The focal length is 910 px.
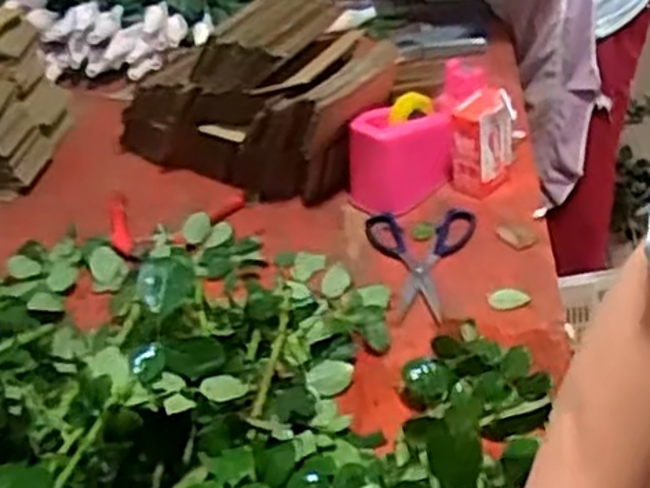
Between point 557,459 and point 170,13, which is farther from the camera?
point 170,13

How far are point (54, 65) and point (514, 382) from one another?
0.844 metres

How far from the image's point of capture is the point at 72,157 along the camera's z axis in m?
1.244

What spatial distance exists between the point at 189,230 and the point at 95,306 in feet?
0.448

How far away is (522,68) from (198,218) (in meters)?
0.643

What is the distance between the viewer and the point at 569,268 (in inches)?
62.84

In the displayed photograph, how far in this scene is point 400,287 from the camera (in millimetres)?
940

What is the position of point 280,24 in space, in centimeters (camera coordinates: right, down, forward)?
(-4.8, -24.6, 103.4)

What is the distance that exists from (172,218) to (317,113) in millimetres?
247

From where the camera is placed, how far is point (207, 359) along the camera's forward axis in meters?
0.745

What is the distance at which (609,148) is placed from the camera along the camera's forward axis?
1.529 metres

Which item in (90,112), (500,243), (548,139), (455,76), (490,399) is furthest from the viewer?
(548,139)

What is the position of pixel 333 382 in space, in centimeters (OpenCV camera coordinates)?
(0.9, 12.8, 84.1)

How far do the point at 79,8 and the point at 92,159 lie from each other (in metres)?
0.274

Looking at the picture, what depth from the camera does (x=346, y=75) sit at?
1.013 meters

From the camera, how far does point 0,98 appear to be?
3.755 ft

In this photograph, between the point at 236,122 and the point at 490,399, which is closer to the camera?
the point at 490,399

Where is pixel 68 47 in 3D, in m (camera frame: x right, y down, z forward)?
(-0.369, -0.284, 1.369)

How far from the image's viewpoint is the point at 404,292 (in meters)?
0.935

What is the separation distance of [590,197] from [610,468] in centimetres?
119.4

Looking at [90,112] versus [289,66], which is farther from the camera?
[90,112]

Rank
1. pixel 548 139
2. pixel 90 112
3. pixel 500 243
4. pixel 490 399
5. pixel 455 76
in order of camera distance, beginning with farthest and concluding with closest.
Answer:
pixel 548 139 > pixel 90 112 > pixel 455 76 > pixel 500 243 > pixel 490 399

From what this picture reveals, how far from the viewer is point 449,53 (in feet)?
4.456
